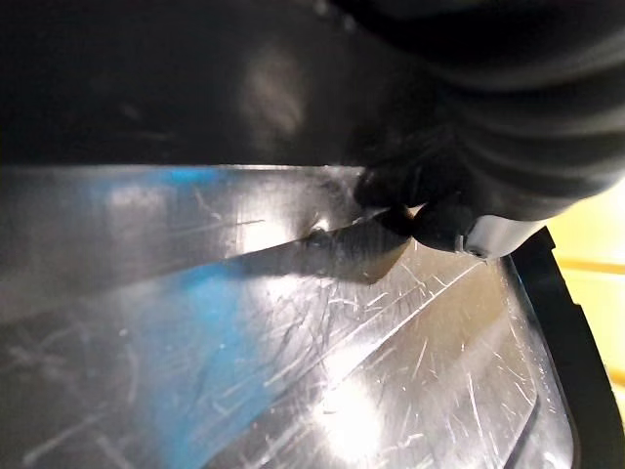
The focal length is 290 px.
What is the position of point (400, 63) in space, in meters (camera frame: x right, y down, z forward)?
(0.017, -0.038, 0.062)

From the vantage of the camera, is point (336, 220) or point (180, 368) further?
point (336, 220)

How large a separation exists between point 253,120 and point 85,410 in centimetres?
6.3

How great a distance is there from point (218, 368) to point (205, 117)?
54mm

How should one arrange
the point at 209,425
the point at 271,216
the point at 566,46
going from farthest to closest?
the point at 271,216 > the point at 209,425 > the point at 566,46

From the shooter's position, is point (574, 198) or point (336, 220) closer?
point (574, 198)

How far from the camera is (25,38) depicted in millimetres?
37

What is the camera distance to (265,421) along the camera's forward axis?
6.9cm

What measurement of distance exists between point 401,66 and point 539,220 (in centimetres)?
5.3

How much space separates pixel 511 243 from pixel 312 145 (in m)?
0.065

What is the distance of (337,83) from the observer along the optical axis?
2.51 inches

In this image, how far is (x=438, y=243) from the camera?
0.331 ft

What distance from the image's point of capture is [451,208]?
3.73 inches

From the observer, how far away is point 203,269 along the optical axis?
68mm

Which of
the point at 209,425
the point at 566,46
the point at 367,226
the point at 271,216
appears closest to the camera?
the point at 566,46

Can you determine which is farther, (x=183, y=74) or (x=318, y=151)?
(x=318, y=151)

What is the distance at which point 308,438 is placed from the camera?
0.074 meters

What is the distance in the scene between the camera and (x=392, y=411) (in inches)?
3.51

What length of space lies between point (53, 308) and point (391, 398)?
86 millimetres

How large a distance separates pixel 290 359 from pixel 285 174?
0.051 metres

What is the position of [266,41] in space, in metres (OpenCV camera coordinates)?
(-0.009, -0.035, 0.051)

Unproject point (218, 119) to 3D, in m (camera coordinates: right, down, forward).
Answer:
(-0.022, -0.027, 0.063)

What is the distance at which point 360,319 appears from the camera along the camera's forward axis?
3.61 inches
